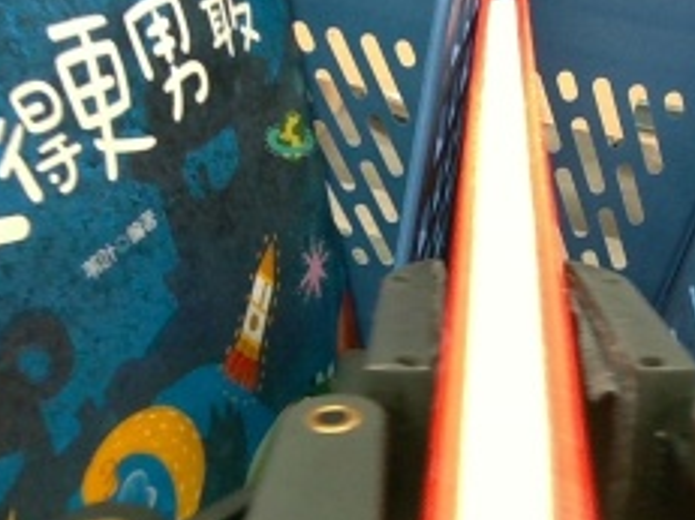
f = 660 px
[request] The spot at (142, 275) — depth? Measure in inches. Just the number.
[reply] 5.8
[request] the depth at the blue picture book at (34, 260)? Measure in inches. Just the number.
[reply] 4.8
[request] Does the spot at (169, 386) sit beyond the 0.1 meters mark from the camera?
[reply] Yep.
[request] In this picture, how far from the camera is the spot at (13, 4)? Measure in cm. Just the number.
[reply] 11.5
